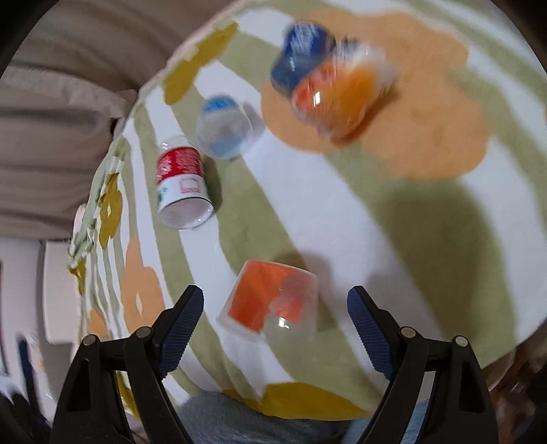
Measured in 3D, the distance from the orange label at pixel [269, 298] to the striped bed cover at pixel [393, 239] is 9.5cm.
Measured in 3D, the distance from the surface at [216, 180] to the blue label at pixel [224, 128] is 6.2cm.
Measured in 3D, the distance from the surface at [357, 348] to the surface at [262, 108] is 24.5cm.
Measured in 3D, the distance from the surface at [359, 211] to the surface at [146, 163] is 40.6cm.
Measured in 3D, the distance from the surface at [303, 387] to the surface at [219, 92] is 36.7cm.
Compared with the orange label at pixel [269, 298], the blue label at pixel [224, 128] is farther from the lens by 5.8cm.
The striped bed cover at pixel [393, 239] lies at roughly 12.8cm from the camera.
